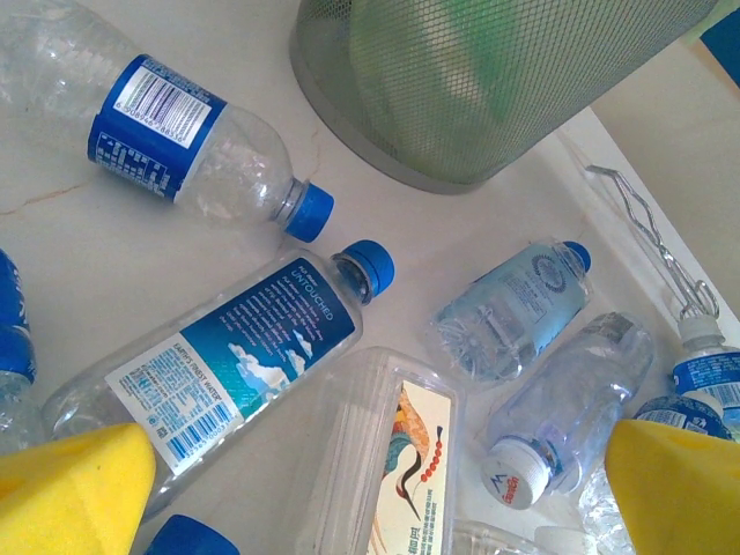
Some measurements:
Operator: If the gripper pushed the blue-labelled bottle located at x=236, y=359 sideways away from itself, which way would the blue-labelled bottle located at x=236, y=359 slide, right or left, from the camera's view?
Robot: left
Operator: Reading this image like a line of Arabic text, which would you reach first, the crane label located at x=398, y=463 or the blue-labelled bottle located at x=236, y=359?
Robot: the crane label
